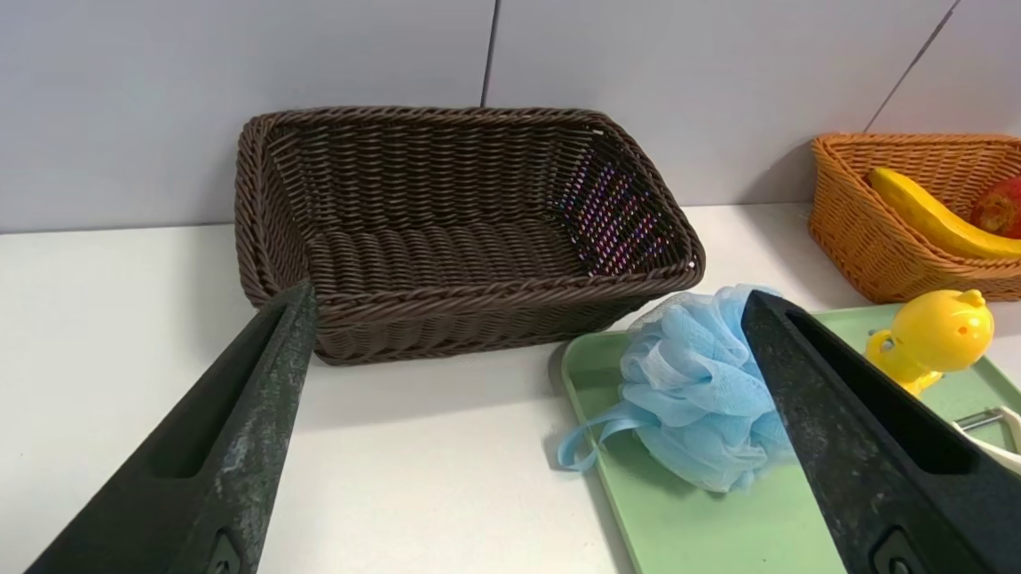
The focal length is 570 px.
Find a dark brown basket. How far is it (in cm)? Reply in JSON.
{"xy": [483, 231], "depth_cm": 50.2}
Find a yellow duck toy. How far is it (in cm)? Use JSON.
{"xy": [933, 343], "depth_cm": 36.0}
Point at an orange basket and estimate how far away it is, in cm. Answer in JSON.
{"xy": [894, 266], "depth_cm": 48.7}
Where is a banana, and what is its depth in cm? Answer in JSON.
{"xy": [972, 244], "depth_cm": 54.8}
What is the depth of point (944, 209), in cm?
56.5
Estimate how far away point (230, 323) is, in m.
0.42
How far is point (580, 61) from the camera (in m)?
0.44
